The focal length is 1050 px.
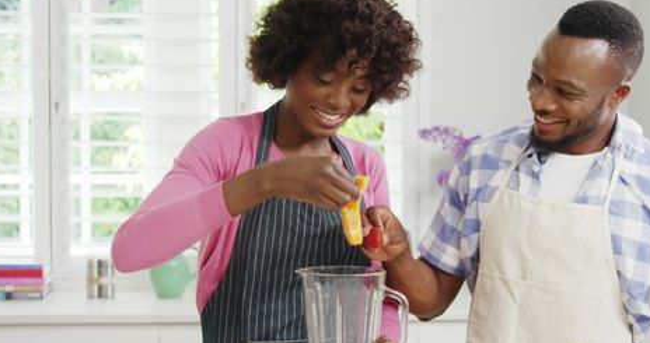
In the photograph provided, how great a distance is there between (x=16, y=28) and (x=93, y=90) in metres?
0.33

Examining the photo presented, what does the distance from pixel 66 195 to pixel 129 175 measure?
0.72ft

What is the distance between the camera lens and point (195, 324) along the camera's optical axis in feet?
10.2

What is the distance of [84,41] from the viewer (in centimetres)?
356

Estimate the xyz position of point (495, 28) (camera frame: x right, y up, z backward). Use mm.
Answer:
(593, 497, -3668)

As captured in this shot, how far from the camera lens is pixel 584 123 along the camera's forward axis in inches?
69.2

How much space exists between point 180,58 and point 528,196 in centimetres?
199

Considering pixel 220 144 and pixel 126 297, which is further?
pixel 126 297

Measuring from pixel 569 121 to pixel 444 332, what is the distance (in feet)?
5.02

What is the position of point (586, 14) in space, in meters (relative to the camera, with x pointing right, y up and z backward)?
(0.43, 0.26, -1.74)

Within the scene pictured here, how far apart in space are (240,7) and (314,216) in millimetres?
1849

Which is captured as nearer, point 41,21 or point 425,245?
point 425,245

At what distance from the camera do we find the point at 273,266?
1820 millimetres

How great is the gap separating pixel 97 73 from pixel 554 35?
237 cm

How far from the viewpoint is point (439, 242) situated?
1.91 metres

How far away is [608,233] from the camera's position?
1.77 m

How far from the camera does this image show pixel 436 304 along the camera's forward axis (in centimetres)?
187

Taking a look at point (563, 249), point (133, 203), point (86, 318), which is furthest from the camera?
point (133, 203)

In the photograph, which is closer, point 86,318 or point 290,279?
point 290,279

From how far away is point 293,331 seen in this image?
1817 mm

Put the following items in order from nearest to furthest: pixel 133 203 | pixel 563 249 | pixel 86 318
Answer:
pixel 563 249, pixel 86 318, pixel 133 203

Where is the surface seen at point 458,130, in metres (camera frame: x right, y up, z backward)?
(0.46, 0.14, -3.59)

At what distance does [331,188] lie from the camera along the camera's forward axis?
60.0 inches
